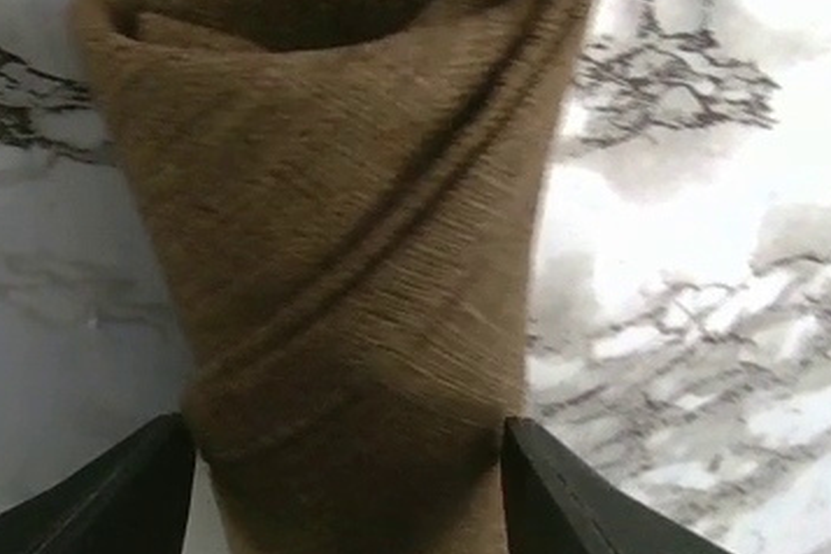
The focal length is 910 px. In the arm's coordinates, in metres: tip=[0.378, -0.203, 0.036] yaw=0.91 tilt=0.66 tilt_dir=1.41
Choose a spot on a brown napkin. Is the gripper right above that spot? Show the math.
Brown napkin: at (343, 152)
Going straight down, the gripper lands at: (344, 440)
Gap right in the picture ≈ -0.003 m
Gap up in the picture ≈ 0.055 m
Picture right, in the arm's axes = (cos(yaw), sin(yaw)) = (cos(0.91), sin(0.91)) = (0.614, 0.790)
Picture up, in the arm's axes = (-sin(yaw), cos(yaw)) = (-0.790, 0.614)
Move = gap right × picture right + gap up × picture up = -0.003 × (0.614, 0.790) + 0.055 × (-0.790, 0.614) = (-0.045, 0.031) m
New position = tip + move = (0.378, -0.203) + (-0.045, 0.031) = (0.333, -0.172) m
Length of the move = √((-0.045)² + 0.031²) = 0.055 m
Lined up (within 0.02 m)? 0.055 ≥ 0.02, so no
